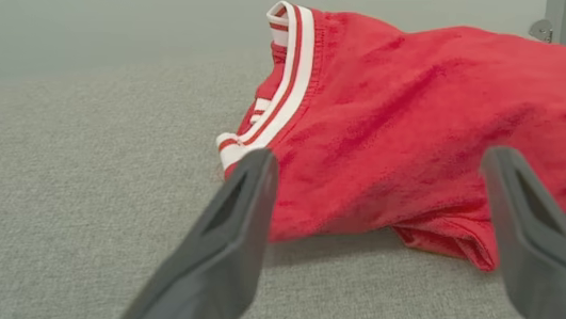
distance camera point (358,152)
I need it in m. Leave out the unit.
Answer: 0.236
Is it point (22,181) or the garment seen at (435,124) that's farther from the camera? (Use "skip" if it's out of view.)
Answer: point (22,181)
